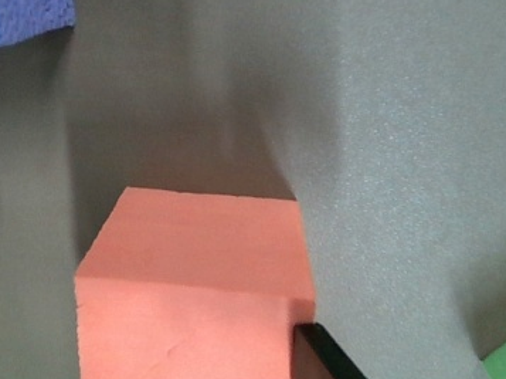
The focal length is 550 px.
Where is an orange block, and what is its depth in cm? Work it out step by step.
Pixel: (193, 284)
Opposite edges: (78, 325), (292, 325)
Apparent size = 292 - 78 = 214 px
Real size ~ 5.5 cm
Depth = focal length * real size / apparent size = 550 * 5.5 / 214 = 14.1 cm
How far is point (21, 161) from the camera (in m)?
0.198
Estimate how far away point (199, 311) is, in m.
0.139
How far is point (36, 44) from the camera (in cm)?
18.6
